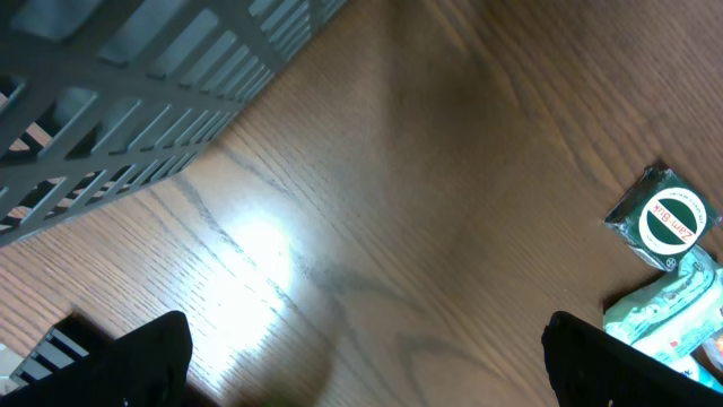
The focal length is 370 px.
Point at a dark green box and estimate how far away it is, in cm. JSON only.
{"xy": [661, 216], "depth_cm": 29.6}
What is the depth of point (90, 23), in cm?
8.1
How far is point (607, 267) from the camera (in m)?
0.327
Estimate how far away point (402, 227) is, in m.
0.313
